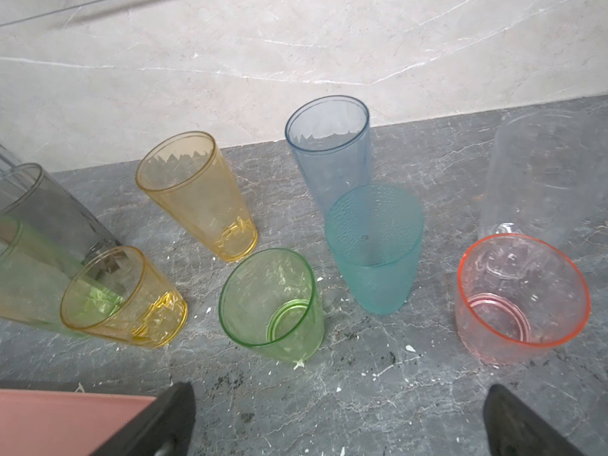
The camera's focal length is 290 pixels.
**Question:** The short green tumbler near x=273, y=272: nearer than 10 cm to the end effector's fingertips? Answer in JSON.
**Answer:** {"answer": false}

